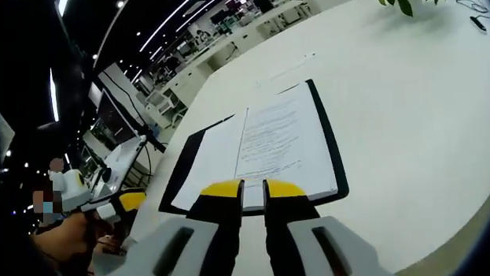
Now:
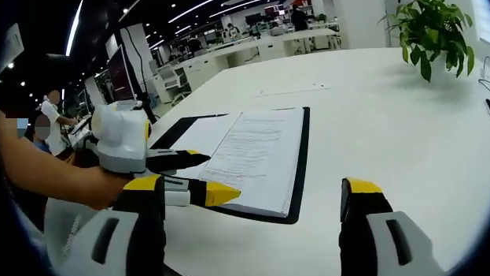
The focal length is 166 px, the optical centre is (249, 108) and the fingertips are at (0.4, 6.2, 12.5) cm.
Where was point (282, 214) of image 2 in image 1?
[333, 191]
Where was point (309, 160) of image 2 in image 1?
[334, 128]
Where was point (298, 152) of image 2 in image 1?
[320, 125]
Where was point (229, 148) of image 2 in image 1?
[251, 147]
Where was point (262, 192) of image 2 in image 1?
[304, 177]
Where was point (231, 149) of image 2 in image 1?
[254, 147]
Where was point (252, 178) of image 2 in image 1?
[287, 168]
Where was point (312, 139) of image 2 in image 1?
[328, 108]
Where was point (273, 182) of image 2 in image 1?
[310, 164]
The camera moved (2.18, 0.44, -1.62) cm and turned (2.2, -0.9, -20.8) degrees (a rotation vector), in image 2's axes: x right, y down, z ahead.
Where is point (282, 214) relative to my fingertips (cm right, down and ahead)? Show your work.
In image 1: (333, 191)
Lens distortion: too large to triangulate
Estimated depth ≈ 19.3 cm
Right of the camera ≈ 4.6 cm
Down from the camera ≈ 14.5 cm
From the fingertips = (right, down, depth) - fingertips = (4.6, 14.5, 19.3) - (0.4, 6.2, 12.5) = (4.2, 8.3, 6.8) cm
Between the fingers? no
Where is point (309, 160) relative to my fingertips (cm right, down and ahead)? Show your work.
In image 1: (334, 128)
Lens distortion: too large to triangulate
Estimated depth ≈ 27.7 cm
Right of the camera ≈ 10.8 cm
Down from the camera ≈ 9.4 cm
From the fingertips = (right, down, depth) - fingertips = (10.8, 9.4, 27.7) - (0.4, 6.2, 12.5) = (10.4, 3.2, 15.2) cm
Between the fingers? no
